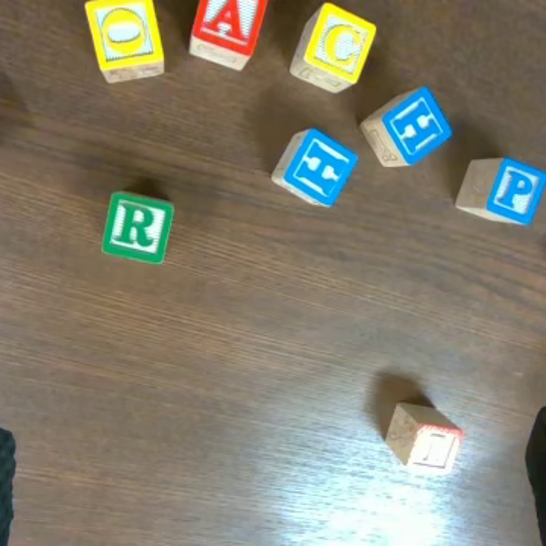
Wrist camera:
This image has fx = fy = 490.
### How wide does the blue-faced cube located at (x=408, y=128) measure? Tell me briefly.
4.0 cm

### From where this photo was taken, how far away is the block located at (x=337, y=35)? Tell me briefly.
About 24.0 cm from the camera.

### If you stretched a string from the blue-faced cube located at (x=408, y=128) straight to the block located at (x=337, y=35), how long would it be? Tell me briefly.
Close to 5.9 cm.

